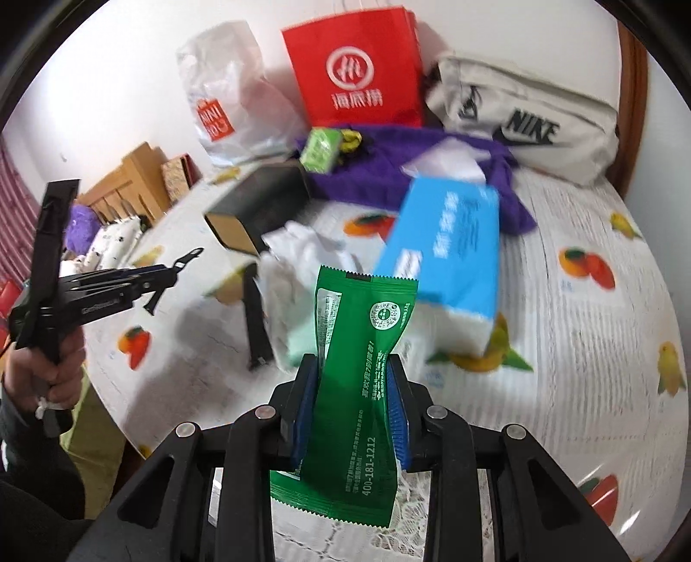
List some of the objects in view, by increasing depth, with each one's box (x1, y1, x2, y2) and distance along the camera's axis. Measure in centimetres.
- green packet: [271, 266, 418, 527]; 8.6 cm
- blue and white box: [375, 177, 500, 357]; 18.4 cm
- white tissue: [392, 301, 437, 381]; 20.0 cm
- white tissue: [257, 221, 361, 372]; 22.7 cm
- black cardboard box: [205, 160, 310, 255]; 28.4 cm
- purple cloth: [310, 125, 536, 235]; 29.3 cm

